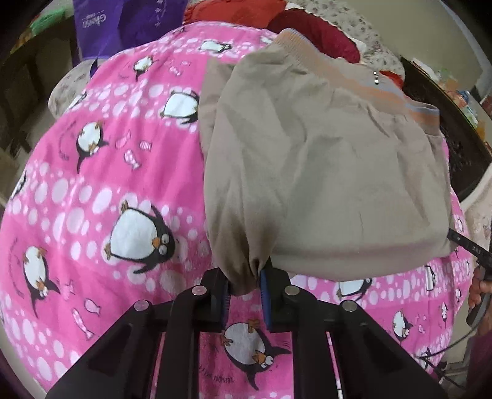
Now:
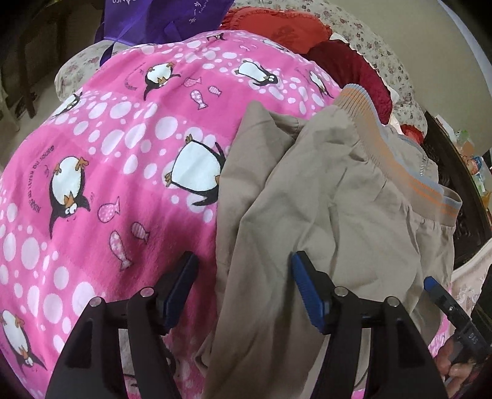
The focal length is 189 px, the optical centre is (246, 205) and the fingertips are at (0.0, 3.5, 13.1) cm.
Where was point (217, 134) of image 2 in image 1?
[192, 86]
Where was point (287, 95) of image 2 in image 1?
[240, 54]
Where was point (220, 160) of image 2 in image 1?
[196, 98]
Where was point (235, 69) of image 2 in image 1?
[198, 48]
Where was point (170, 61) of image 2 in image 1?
[149, 55]
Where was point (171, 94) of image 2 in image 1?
[155, 72]
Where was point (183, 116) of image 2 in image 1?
[166, 82]
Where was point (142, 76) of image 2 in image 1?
[131, 68]
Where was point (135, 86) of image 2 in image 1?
[127, 75]
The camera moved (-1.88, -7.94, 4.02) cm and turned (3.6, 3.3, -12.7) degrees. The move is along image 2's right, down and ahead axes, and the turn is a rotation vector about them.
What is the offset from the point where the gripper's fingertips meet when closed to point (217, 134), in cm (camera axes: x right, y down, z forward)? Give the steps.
Same point in image 1: (192, 86)
Lens distortion: too large to triangulate
Depth by eye ≈ 14.5 cm
Right of the camera ≈ -2.3 cm
Down from the camera ≈ -5.8 cm
Offset = (right, down, depth) - fingertips = (-2.3, -5.8, 14.5) - (0.0, 3.5, 13.1) = (-2.3, -9.3, 1.4) cm
Would the fingertips close on that exact spot? no
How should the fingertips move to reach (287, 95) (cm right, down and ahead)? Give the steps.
Same point in image 1: (240, 54)
Lens distortion: too large to triangulate
Depth by eye ≈ 17.7 cm
Right of the camera ≈ 4.4 cm
Down from the camera ≈ -11.9 cm
Offset = (right, down, depth) - fingertips = (4.4, -11.9, 17.7) - (0.0, 3.5, 13.1) = (4.4, -15.4, 4.6) cm
Would the fingertips close on that exact spot? no
